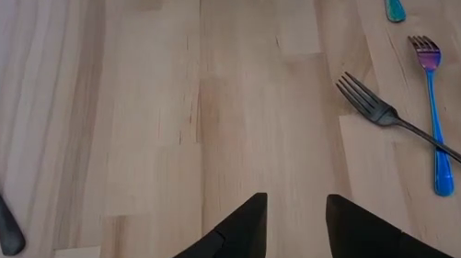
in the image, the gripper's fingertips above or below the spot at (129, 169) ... Below.
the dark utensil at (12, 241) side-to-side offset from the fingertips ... Left: 25.2 cm.
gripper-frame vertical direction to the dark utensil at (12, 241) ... Down.
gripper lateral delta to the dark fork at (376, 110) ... Right: 8.8 cm.
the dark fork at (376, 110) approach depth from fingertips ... 19.4 cm.
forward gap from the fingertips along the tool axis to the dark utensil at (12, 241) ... 13.1 cm.
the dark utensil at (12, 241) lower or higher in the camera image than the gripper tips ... Lower.
